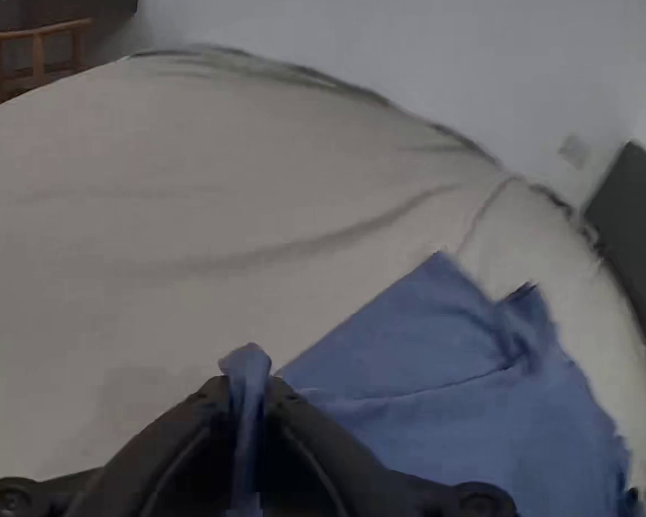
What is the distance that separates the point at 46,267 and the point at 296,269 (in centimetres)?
27.0

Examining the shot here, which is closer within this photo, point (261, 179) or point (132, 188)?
point (132, 188)

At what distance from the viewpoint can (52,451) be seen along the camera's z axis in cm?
13.5

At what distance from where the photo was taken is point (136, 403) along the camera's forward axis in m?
0.191

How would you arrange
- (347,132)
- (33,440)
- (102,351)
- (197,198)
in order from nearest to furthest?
(33,440), (102,351), (197,198), (347,132)

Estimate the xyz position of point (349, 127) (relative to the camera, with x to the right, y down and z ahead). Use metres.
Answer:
(0.083, -0.353, 0.815)

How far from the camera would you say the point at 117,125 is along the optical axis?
46.3 centimetres

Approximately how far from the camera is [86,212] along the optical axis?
29.8 centimetres

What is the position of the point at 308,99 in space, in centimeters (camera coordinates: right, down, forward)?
(-2.8, -50.2, 92.1)

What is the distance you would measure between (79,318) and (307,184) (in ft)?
1.252

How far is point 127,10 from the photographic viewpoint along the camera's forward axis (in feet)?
2.758

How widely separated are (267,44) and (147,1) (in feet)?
1.893

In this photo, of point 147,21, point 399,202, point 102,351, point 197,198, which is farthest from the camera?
point 147,21

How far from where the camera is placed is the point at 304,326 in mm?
301

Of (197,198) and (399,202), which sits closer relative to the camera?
(197,198)

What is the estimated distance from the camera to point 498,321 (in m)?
0.386

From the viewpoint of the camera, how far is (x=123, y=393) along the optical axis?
192mm

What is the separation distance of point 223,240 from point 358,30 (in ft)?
3.446

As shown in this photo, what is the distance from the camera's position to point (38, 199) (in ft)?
0.915

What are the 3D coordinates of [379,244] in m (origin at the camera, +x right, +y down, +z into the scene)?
(0.080, -0.018, 0.442)

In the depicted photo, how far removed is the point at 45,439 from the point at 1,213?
0.961ft

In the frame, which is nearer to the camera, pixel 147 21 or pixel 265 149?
pixel 265 149

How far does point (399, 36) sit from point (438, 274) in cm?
99.0
